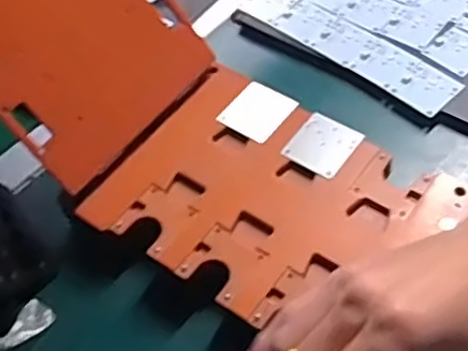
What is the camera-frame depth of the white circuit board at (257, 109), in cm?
53.7
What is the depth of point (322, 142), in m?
0.51
